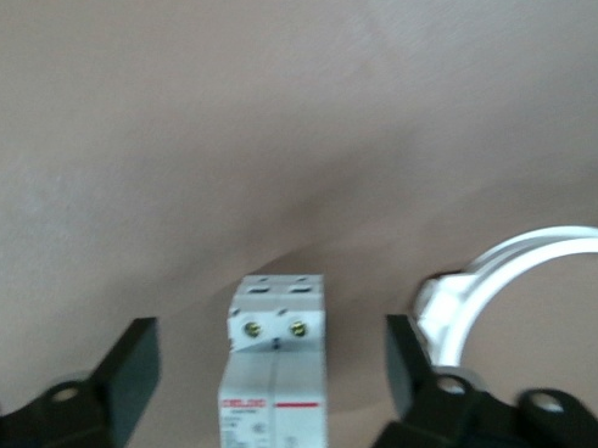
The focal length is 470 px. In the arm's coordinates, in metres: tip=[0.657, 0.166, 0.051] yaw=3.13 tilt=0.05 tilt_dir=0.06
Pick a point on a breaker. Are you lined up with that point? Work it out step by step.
Breaker: at (273, 384)
Spot straight below the gripper: (274, 319)
Gap right in the image ≈ 0.002 m
Gap up in the image ≈ -0.012 m
Image right, in the arm's axes = (cos(yaw), sin(yaw)) = (cos(3.13), sin(3.13)) = (-1.000, 0.012)
Image up, in the arm's axes = (-sin(yaw), cos(yaw)) = (-0.012, -1.000)
Move = gap right × image right + gap up × image up = 0.002 × (-1.000, 0.012) + (-0.012) × (-0.012, -1.000) = (-0.002, 0.012) m
Target = tip + move = (0.657, 0.166) + (-0.002, 0.012) = (0.655, 0.178) m
Distance to move = √((-0.002)² + 0.012²) = 0.012 m
Lined up (within 0.02 m)? 0.012 < 0.02, so yes
